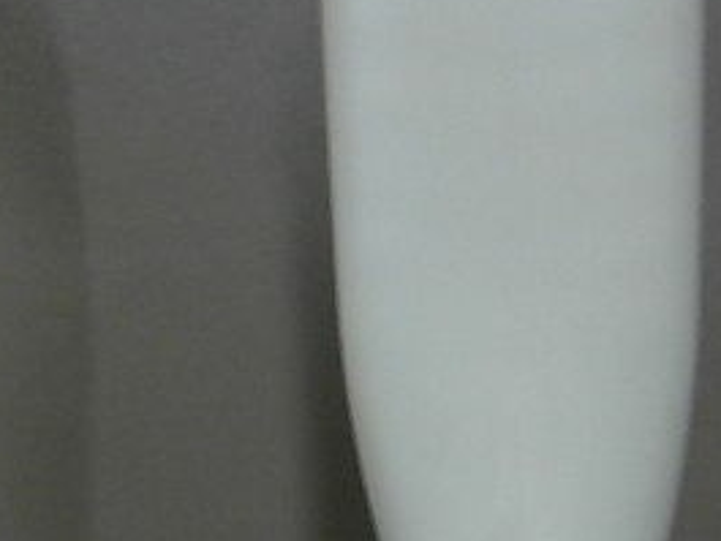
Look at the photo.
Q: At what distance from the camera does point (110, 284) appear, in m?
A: That's 0.312 m.
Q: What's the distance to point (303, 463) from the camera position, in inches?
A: It's 12.4 in away.
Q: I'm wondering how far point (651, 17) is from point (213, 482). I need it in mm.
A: Straight line: 227 mm.
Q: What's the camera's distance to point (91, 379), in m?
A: Point (91, 379) sits about 0.316 m away.
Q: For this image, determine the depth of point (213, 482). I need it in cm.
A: 31.7 cm.
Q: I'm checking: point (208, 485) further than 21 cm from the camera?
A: Yes.
